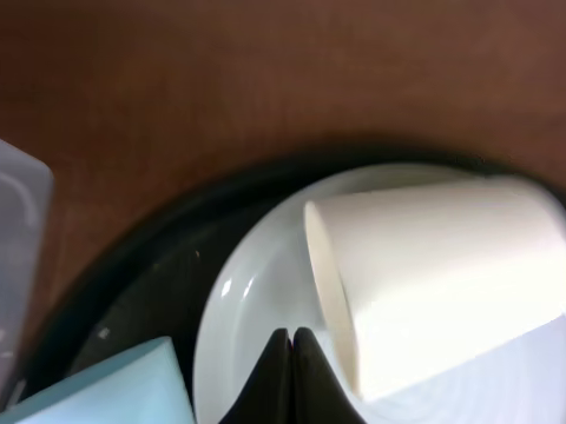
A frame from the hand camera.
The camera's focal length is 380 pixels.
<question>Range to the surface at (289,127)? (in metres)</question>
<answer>0.212 m.</answer>
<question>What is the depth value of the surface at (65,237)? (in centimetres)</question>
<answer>21.7 cm.</answer>
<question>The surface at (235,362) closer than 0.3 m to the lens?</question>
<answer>Yes.</answer>
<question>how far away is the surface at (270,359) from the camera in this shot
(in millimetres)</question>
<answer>75 mm.</answer>
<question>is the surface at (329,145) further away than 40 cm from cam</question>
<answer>No.</answer>
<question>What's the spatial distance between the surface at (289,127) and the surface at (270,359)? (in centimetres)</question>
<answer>15.6 cm.</answer>
